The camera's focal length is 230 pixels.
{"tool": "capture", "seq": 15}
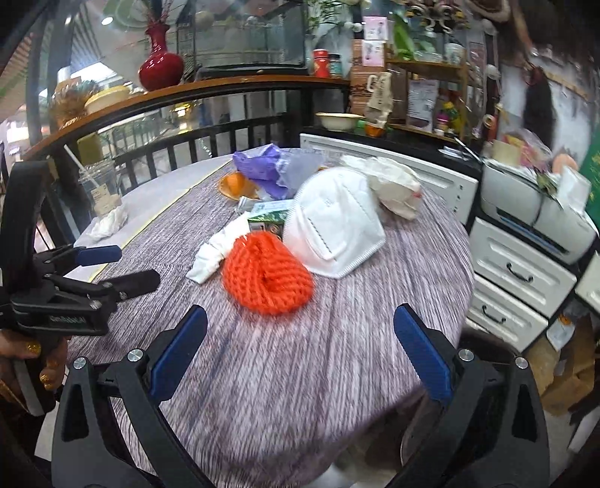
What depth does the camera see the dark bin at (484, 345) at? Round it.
0.31 metres
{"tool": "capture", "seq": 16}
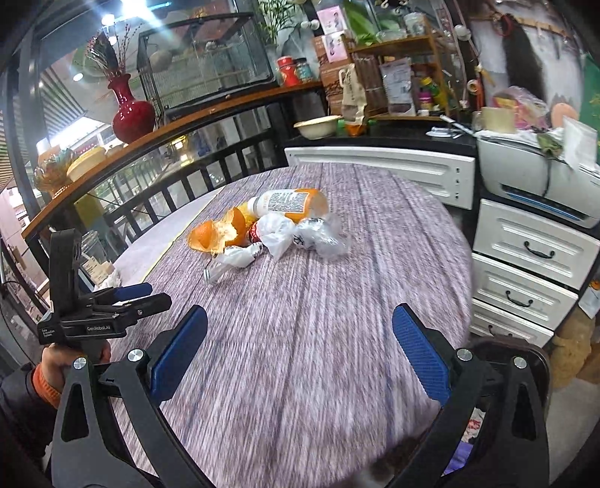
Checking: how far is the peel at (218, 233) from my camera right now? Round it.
0.35 metres
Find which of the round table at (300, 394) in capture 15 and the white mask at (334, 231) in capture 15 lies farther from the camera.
the white mask
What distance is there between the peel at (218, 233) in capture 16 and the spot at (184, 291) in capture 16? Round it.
0.11 metres
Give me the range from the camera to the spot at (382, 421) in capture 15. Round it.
0.12 metres
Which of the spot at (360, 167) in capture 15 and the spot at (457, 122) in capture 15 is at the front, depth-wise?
the spot at (360, 167) in capture 15
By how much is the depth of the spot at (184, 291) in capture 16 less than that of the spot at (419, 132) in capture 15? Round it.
0.42 metres
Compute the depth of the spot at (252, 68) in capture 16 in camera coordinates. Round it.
0.99 metres
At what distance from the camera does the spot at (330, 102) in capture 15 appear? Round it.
1.26 metres
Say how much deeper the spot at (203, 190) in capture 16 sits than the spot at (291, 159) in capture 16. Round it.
0.41 metres
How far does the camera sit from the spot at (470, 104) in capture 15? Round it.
0.61 metres
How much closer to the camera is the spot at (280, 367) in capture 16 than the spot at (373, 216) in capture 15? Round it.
0.05 metres
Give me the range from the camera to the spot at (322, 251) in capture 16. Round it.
0.28 metres
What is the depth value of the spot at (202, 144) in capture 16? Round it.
1.30 metres
